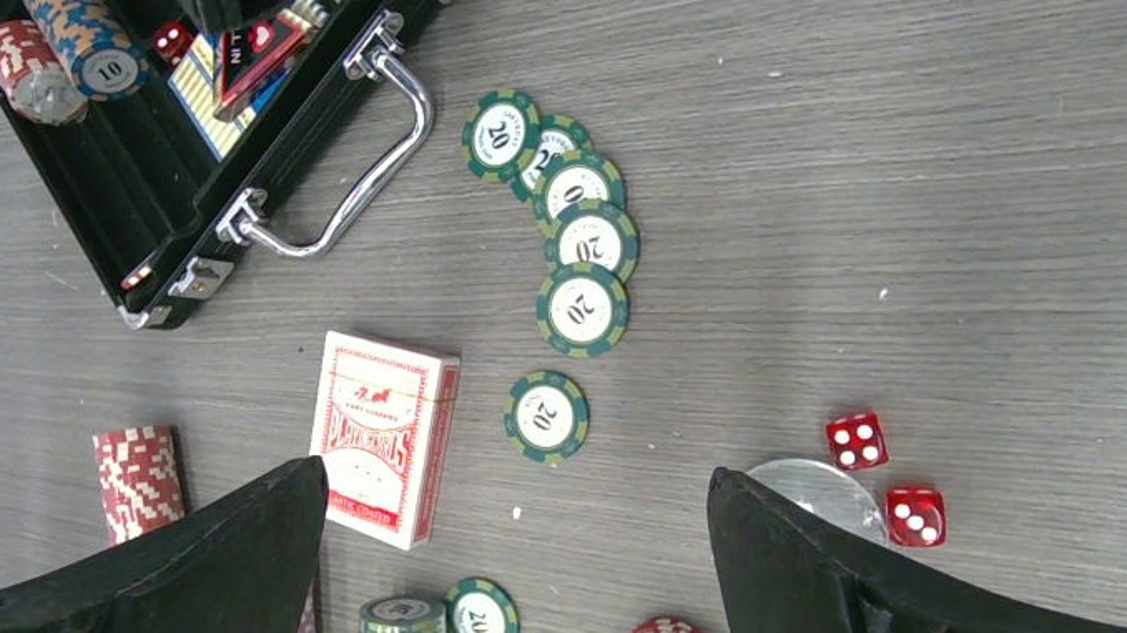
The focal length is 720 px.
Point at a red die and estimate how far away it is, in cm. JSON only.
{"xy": [911, 502], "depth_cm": 24.3}
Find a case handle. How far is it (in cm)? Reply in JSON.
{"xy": [373, 57], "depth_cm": 30.6}
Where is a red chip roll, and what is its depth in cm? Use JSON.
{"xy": [142, 497], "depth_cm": 39.4}
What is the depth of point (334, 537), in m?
0.373
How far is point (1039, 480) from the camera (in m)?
0.239
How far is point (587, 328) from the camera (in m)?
0.301
